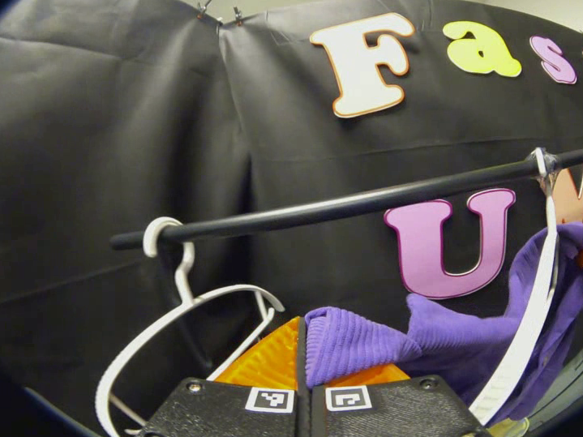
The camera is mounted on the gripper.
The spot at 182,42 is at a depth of 0.436 metres.
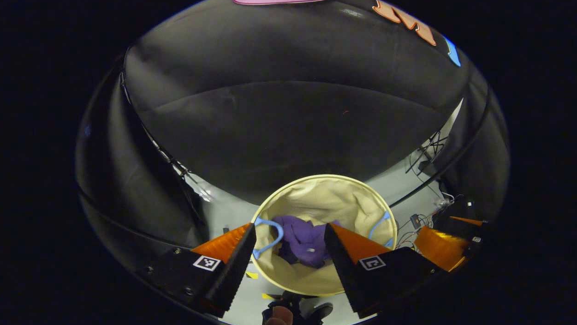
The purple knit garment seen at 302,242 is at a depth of 0.516 metres.
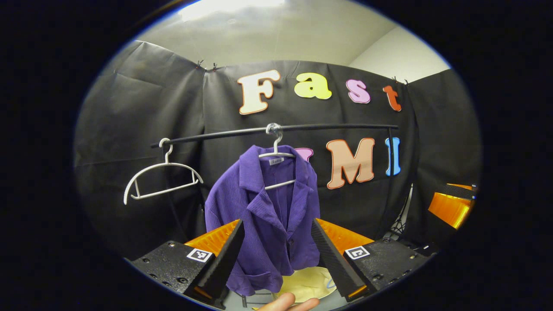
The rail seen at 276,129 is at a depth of 0.354 metres.
